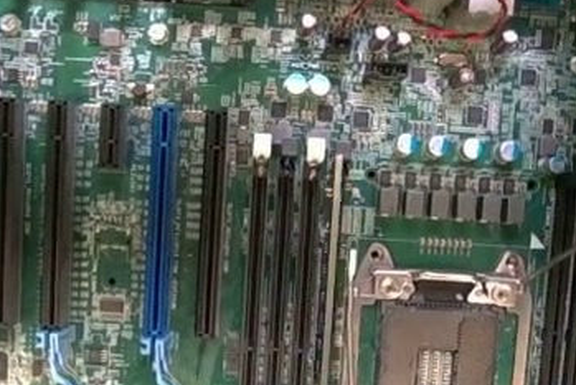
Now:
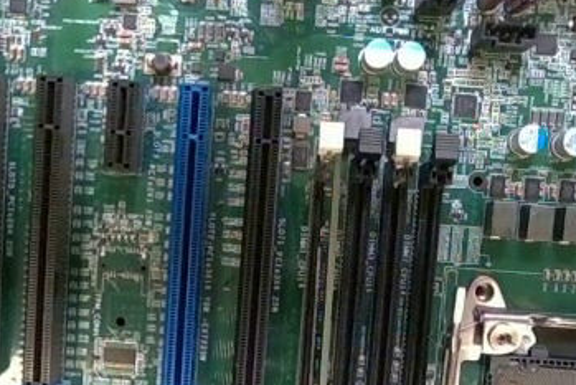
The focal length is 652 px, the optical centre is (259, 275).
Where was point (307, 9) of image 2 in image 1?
[246, 50]
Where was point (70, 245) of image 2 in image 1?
[73, 225]
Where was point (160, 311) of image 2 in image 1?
[141, 273]
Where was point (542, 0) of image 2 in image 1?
[413, 44]
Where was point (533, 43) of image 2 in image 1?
[407, 75]
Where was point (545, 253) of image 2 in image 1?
[421, 226]
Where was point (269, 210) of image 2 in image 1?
[220, 197]
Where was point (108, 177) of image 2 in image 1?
[101, 174]
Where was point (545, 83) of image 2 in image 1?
[418, 103]
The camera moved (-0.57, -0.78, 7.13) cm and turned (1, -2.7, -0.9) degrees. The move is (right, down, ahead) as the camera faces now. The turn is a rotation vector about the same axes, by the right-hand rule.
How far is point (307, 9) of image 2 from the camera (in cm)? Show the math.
Same point in image 1: (246, 50)
Lens distortion: small
Without the rotation = (246, 50) rotated by (-1, 2.7, 0.9) degrees = (280, 63)
Parallax in y = 63 - 9 = 54 px
Pixels from centre = 63 - 275 = -212 px
Depth = (focal length * move down - pixels from centre * move ahead) / parallax = (652 * (-0.78) - (-212) * 7.13) / 54 = (-508.56 - (-1511.56)) / 54 = 1003 / 54 = 18.6 cm
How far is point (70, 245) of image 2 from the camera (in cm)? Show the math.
Same point in image 1: (73, 225)
Lens distortion: small
Without the rotation = (73, 225) rotated by (-1, 2.7, 0.9) degrees = (107, 234)
Parallax in x = 107 - 70 = 37 px
Pixels from centre = 107 - 259 = -152 px
Depth = (focal length * move right - pixels from centre * move ahead) / parallax = (652 * (-0.57) - (-152) * 7.13) / 37 = (-371.64 - (-1083.76)) / 37 = 712.12 / 37 = 19.2 cm
